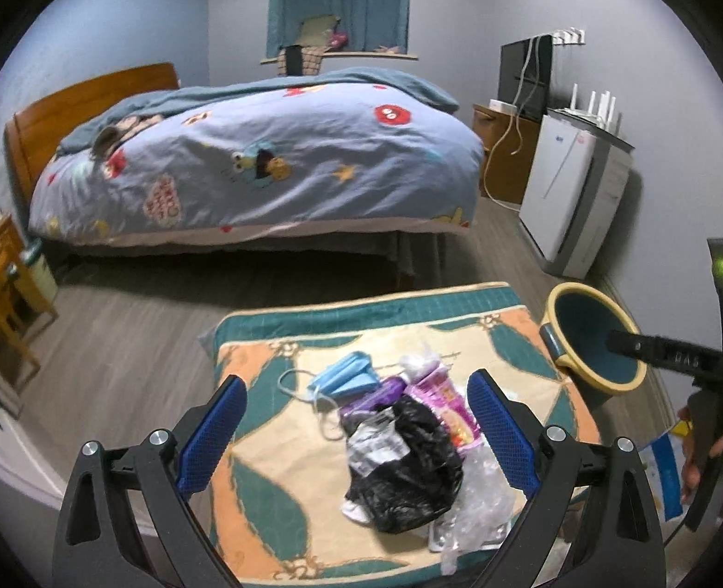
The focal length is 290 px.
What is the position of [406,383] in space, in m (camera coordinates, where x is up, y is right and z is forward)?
(-0.111, 0.056, 0.338)

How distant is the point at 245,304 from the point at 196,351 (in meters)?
0.20

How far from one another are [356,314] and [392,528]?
0.31m

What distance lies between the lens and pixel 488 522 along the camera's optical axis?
192 millimetres

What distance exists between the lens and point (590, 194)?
2.267 feet

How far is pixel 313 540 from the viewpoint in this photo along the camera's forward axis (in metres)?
0.21

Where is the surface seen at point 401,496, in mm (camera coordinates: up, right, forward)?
(-183, 37, 210)

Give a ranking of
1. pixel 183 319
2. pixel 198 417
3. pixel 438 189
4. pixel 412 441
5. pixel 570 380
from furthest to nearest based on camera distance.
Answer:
pixel 183 319 → pixel 438 189 → pixel 570 380 → pixel 412 441 → pixel 198 417

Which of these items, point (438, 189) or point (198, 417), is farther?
point (438, 189)

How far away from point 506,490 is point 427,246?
1.791 feet

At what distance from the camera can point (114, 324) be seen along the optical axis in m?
0.68

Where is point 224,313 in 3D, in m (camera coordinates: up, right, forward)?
(-0.054, -0.390, 0.746)

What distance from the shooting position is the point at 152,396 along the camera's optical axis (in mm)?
532

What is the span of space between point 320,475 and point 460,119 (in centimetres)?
320.1

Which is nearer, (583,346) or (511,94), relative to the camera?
(583,346)

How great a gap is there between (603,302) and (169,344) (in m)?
1.08

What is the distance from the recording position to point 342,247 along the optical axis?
687 millimetres

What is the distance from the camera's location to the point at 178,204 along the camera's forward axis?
62.8 centimetres

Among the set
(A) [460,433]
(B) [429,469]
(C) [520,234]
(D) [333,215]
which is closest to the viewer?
(B) [429,469]

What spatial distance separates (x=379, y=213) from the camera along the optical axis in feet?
1.81

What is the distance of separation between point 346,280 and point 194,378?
1.686ft

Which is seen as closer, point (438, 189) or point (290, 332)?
point (290, 332)

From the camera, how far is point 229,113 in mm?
586
